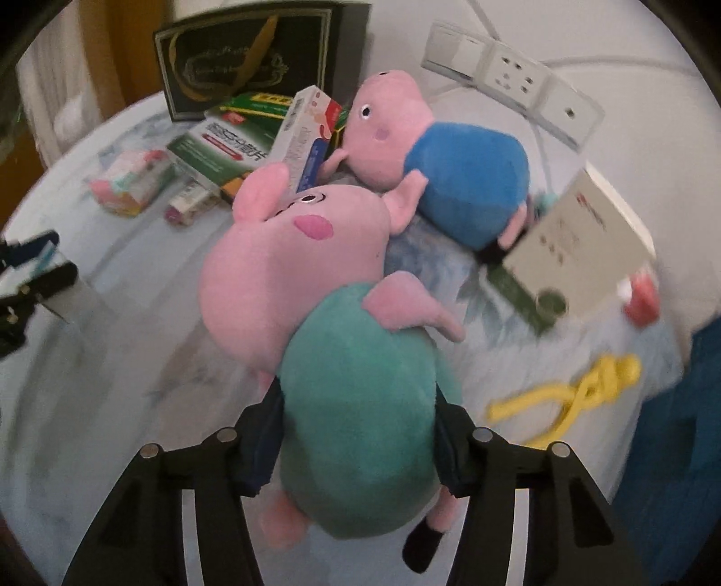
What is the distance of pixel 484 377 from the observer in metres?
0.192

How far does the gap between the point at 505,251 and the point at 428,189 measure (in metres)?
0.081

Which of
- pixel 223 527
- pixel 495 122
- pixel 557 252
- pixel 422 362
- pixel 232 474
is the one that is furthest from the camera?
pixel 495 122

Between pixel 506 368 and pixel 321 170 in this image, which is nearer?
pixel 506 368

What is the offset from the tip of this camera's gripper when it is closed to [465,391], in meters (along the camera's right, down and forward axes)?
(0.080, 0.024, 0.056)

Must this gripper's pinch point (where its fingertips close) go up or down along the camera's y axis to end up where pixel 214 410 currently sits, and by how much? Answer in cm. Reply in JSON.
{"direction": "down", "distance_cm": 3.1}

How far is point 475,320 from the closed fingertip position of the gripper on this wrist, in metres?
0.130

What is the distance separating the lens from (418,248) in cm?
23.5

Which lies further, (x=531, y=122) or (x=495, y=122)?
(x=495, y=122)

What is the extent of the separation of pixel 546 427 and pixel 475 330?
109mm

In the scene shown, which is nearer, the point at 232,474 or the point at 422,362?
the point at 232,474

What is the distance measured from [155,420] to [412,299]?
18.7cm

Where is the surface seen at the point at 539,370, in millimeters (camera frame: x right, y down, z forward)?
(161, 54, 199)

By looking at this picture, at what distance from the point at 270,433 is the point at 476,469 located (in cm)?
6.7

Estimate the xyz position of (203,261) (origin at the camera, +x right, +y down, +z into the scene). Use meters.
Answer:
(-0.124, -0.039, 0.204)

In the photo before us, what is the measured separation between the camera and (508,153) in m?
0.160

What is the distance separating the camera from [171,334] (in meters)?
0.175

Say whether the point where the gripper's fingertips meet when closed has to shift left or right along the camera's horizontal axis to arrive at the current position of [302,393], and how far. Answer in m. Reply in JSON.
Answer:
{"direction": "left", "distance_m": 0.020}

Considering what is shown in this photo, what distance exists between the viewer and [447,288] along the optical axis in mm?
221

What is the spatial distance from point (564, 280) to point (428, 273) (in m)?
0.114

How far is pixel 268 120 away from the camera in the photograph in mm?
224

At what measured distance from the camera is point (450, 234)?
8.90 inches

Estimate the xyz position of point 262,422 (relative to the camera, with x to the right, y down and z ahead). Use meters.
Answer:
(-0.031, 0.038, 0.084)

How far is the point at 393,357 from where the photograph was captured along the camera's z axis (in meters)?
0.098

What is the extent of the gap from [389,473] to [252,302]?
3.33 inches

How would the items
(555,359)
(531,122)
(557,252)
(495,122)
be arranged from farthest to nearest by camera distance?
(495,122), (531,122), (555,359), (557,252)

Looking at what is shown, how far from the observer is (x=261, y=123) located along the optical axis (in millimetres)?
226
